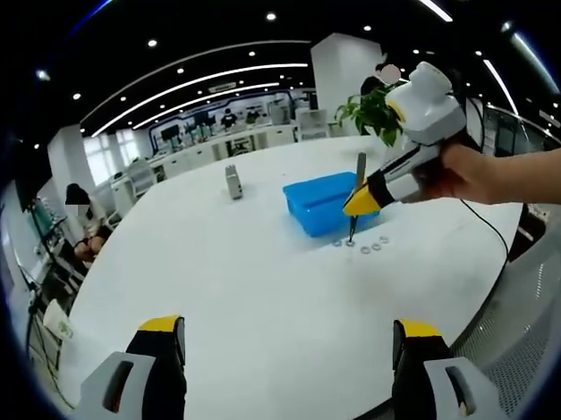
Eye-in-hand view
Input: which is deeper point <336, 91> or point <264, 96>
A. point <336, 91>
B. point <264, 96>
Output: B
Input: Which is farther away in this picture, point <207, 279> or point <182, 130>?
A. point <182, 130>
B. point <207, 279>
Output: A
Input: How far is point <207, 130> from me, looking through this camera?
A. 63.2 feet
B. 31.5 feet
C. 15.7 feet
Output: C
